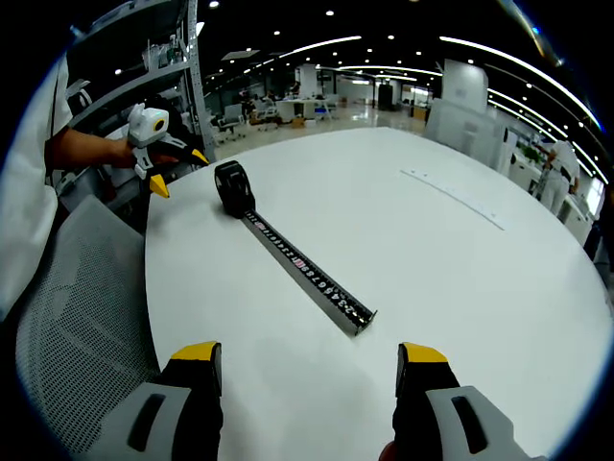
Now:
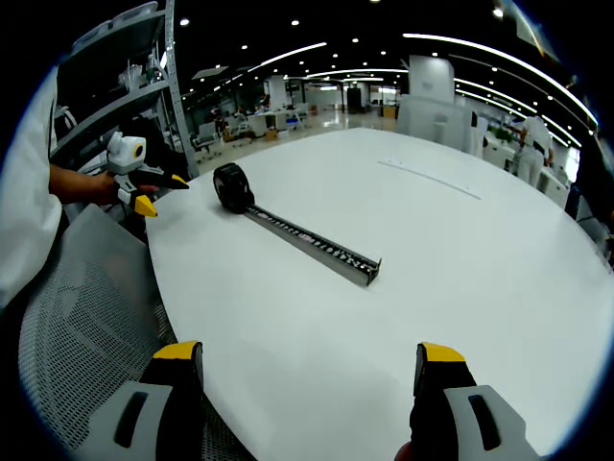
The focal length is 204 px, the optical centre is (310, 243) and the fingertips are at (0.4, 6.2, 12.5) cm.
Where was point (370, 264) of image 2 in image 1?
[363, 312]
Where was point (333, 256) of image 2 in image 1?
[324, 294]
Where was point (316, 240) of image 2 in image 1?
[309, 269]
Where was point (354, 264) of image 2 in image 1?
[346, 309]
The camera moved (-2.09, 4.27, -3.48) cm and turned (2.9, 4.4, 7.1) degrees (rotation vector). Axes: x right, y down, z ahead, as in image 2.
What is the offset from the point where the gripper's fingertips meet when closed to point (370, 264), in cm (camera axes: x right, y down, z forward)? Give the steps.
Match in image 1: (363, 312)
Lens distortion: small
Without the rotation = (363, 312) rotated by (-2.9, -4.4, -7.1) degrees = (356, 316)
Disparity in y = 316 - 264 = 52 px
Pixels from centre = 316 - 243 = 73 px
Depth = (focal length · move down - pixels from centre · move ahead) / disparity = (204 · 4.27 - 73 · (-3.48)) / 52 = (871.08 - (-254.04)) / 52 = 1125.12 / 52 = 21.6 cm
Right of the camera ≈ 6.6 cm
Down from the camera ≈ 2.3 cm
Offset = (right, down, depth) - fingertips = (6.6, 2.3, 21.6) - (0.4, 6.2, 12.5) = (6.2, -3.9, 9.1) cm
Would the fingertips close on that exact spot? no
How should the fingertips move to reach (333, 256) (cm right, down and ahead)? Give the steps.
Match in image 1: (324, 294)
Lens distortion: small
Without the rotation = (324, 294) rotated by (-2.9, -4.4, -7.1) degrees = (315, 304)
Disparity in y = 304 - 256 = 48 px
Pixels from centre = 304 - 243 = 61 px
Depth = (focal length · move down - pixels from centre · move ahead) / disparity = (204 · 4.27 - 61 · (-3.48)) / 48 = (871.08 - (-212.28)) / 48 = 1083.36 / 48 = 22.6 cm
Right of the camera = (x - centre x) · depth / focal length = (333 - 310) · 22.6 / 204 = 2.5 cm
Down from the camera = (y - centre y) · depth / focal length = (256 - 243) · 22.6 / 204 = 1.4 cm
Offset = (right, down, depth) - fingertips = (2.5, 1.4, 22.6) - (0.4, 6.2, 12.5) = (2.1, -4.8, 10.1) cm
Would the fingertips close on that exact spot? no
